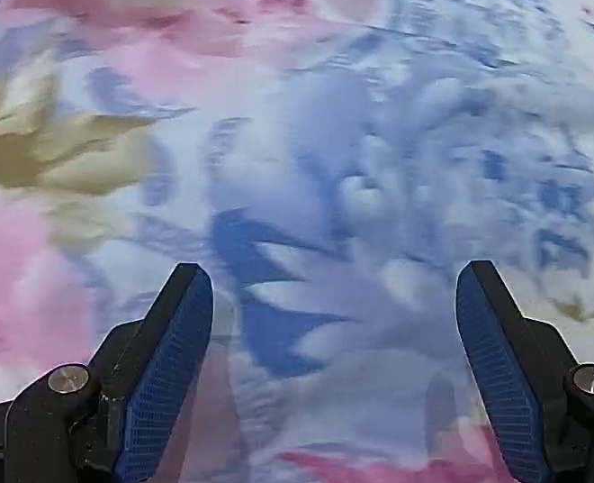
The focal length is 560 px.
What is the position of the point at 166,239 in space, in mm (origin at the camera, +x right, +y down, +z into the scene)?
(-33, 0, 137)

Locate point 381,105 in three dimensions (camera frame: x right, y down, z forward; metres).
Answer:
(0.027, -0.044, 0.176)

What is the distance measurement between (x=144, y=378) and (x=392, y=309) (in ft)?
0.250

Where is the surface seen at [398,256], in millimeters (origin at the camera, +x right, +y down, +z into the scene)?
(27, 4, 150)

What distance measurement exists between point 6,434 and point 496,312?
3.28 inches

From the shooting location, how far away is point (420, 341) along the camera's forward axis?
0.459ft

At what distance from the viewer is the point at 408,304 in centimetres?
14.4

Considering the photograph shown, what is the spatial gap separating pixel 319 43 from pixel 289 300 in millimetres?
96

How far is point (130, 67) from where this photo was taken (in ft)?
0.522

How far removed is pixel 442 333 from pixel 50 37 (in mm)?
147

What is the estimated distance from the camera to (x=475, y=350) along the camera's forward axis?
4.22 inches

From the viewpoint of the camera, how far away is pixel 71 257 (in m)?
0.128

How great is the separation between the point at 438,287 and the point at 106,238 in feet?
0.288

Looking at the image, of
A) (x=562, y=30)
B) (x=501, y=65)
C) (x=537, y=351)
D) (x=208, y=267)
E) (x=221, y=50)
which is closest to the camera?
(x=537, y=351)

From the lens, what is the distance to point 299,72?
6.90 inches

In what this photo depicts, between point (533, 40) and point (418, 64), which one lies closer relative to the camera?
point (418, 64)

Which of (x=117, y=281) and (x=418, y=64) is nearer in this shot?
(x=117, y=281)

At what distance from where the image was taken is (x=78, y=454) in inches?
2.77

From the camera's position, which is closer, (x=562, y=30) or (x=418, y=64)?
(x=418, y=64)

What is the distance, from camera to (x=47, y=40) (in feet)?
0.510

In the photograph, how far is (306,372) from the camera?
12.9 centimetres

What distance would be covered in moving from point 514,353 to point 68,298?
0.317 ft

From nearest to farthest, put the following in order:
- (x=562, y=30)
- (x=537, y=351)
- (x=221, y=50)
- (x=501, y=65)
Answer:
(x=537, y=351)
(x=221, y=50)
(x=501, y=65)
(x=562, y=30)
